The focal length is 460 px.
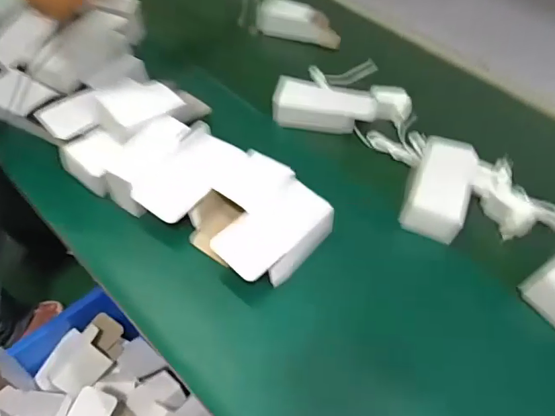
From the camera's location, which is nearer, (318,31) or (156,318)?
(156,318)

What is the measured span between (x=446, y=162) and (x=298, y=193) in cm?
21.2

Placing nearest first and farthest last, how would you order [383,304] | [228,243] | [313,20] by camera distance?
[228,243]
[383,304]
[313,20]

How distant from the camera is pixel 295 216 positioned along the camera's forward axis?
55.0cm

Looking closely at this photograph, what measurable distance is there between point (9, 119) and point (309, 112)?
409 millimetres

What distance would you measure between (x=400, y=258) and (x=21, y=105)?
0.57 meters

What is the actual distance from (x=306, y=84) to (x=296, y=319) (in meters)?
0.37

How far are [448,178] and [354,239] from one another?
0.18 metres

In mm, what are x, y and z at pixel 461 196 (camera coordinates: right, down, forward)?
(234, -14, 586)

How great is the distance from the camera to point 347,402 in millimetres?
657

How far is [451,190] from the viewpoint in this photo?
0.59 metres

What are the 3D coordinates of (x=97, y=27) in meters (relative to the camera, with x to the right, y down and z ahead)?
(-0.256, -0.257, 0.659)

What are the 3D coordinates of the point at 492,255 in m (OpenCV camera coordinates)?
(0.283, 0.063, 0.608)

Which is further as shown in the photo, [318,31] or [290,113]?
[318,31]

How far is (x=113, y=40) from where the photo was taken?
69.1cm

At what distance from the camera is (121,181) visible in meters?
0.55

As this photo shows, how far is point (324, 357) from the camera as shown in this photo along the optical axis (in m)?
0.69

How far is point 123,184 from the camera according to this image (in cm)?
54.7

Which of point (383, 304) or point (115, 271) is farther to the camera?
point (383, 304)

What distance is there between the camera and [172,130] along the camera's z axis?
593mm

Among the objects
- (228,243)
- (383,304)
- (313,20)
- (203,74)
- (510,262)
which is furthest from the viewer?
(313,20)

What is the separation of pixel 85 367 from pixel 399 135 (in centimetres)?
70.6

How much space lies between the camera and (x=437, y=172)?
612 millimetres
